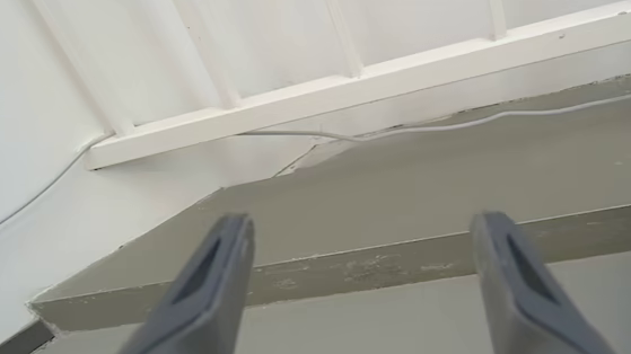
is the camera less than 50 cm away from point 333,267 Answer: no
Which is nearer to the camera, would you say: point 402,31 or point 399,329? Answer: point 399,329
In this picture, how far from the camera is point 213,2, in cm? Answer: approx. 94.3 cm
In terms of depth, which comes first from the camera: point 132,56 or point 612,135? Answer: point 612,135
